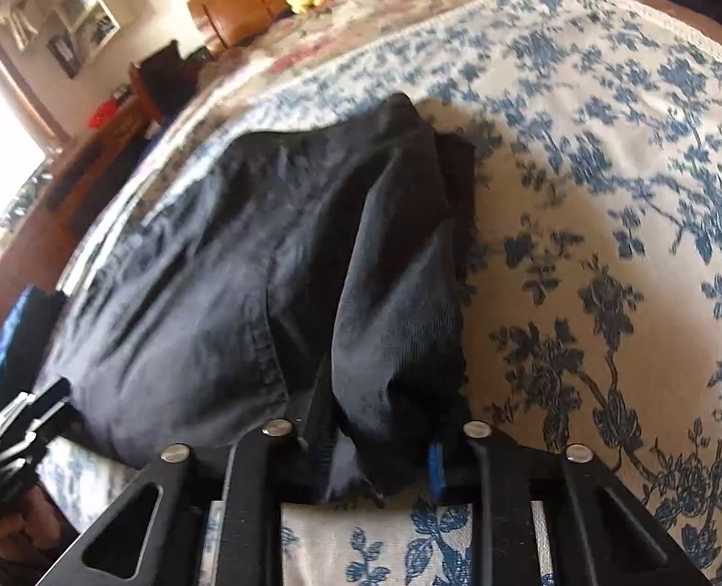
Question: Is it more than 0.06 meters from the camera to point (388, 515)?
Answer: Yes

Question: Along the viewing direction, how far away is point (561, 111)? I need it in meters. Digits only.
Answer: 0.213

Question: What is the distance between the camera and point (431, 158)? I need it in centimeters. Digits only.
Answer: 18.1

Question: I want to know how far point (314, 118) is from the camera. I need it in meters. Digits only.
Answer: 0.416

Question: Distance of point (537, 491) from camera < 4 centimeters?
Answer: No

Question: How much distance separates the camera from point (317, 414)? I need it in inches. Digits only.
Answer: 3.6

